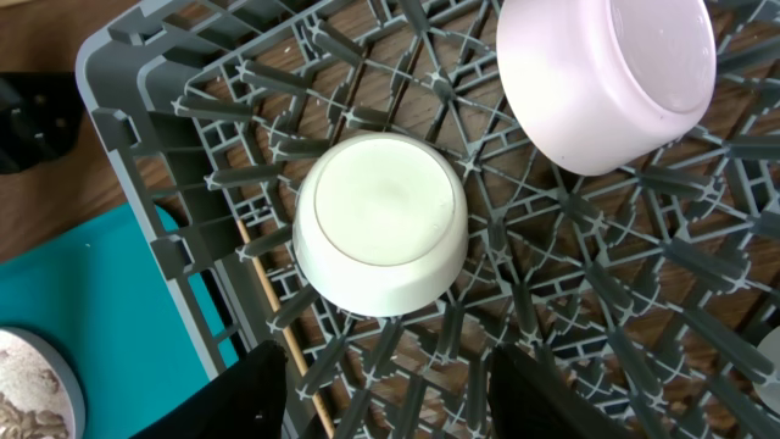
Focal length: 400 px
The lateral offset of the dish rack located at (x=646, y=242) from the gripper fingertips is 181 millimeters to the right.
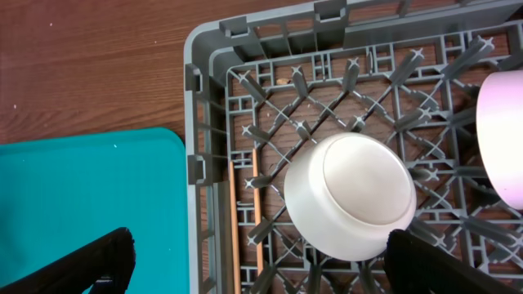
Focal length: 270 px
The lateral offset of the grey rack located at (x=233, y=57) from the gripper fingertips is 33 millimeters to the left.
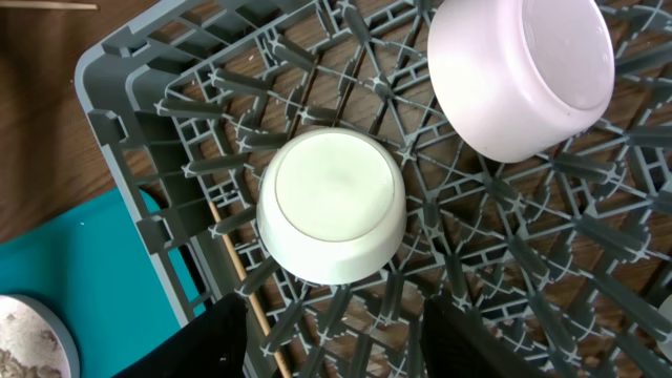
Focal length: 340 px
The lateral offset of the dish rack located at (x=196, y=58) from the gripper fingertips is 130 millimeters to the left.
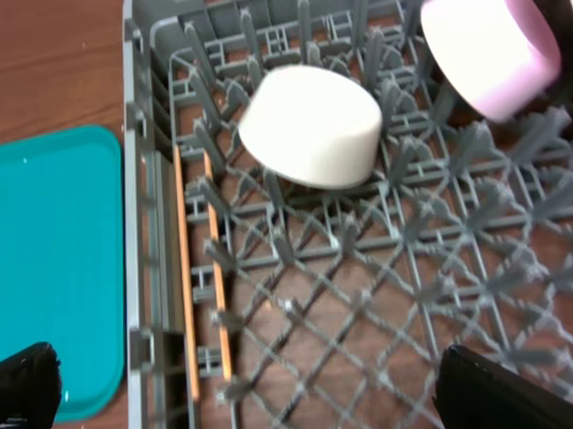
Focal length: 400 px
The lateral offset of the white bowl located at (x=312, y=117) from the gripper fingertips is 45 millimeters to the right.
